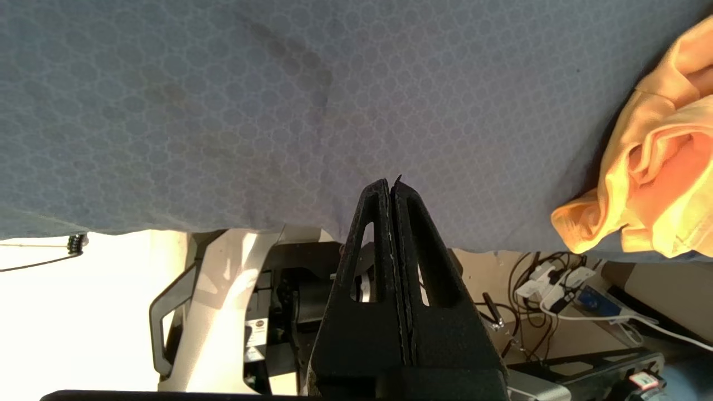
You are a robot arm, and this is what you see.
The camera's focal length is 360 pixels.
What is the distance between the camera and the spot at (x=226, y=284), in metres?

I'd estimate 0.527 metres.

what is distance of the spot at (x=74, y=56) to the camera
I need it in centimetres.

Estimated at 10.2 centimetres.

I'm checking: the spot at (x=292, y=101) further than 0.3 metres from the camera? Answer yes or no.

no

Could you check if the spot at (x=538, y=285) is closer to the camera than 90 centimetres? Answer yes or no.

no

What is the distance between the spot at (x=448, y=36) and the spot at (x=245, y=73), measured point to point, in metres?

Roughly 0.090 metres.

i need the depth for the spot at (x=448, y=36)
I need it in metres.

Maybe 0.158 metres.

